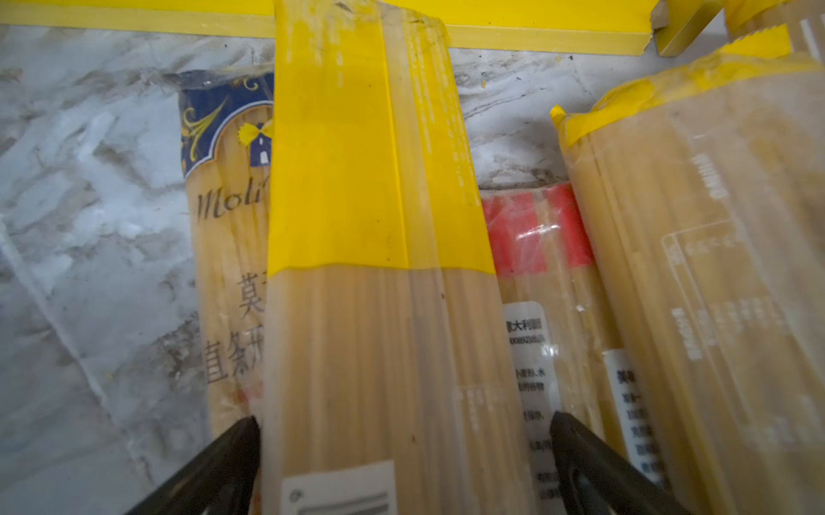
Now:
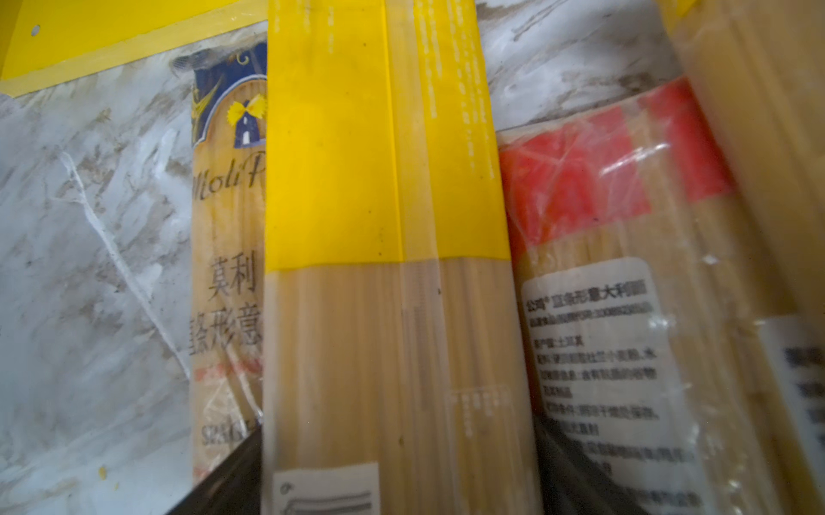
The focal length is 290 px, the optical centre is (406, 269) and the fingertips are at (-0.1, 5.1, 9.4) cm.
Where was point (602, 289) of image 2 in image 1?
[513, 323]
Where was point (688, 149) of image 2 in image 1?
[569, 232]
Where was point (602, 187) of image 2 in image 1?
[517, 248]
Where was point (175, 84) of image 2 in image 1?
[120, 66]
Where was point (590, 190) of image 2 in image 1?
[509, 249]
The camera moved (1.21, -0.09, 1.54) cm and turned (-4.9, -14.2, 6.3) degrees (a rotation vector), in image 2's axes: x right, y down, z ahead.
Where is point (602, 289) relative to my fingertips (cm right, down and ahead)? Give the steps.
In image 1: (513, 323)
Lens distortion: small
Without the rotation = (513, 323) rotated by (4.9, 14.2, -6.3) degrees = (608, 285)
Disparity in x = 608 − 602 = 6 px, too small to triangulate
Estimated depth ≈ 8.0 cm
Right of the camera = (x − centre x) × depth / focal length = (602 − 406) × 8.0 / 290 = 5.4 cm
Down from the camera = (y − centre y) × depth / focal length = (289 − 269) × 8.0 / 290 = 0.6 cm
From the fingertips = (right, down, depth) − fingertips = (5.4, 0.6, 8.0) − (-0.1, 5.1, 9.4) = (5.5, -4.5, -1.4) cm
Between the fingers? no
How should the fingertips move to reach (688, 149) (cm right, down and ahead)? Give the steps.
In image 1: (569, 232)
Lens distortion: small, but non-square pixels can throw off triangulation
Estimated depth ≈ 7.5 cm
Right of the camera ≈ 7.4 cm
Down from the camera ≈ -2.9 cm
From the fingertips = (right, down, depth) − fingertips = (7.4, -2.9, 7.5) − (-0.1, 5.1, 9.4) = (7.5, -8.0, -1.9) cm
Between the fingers? no
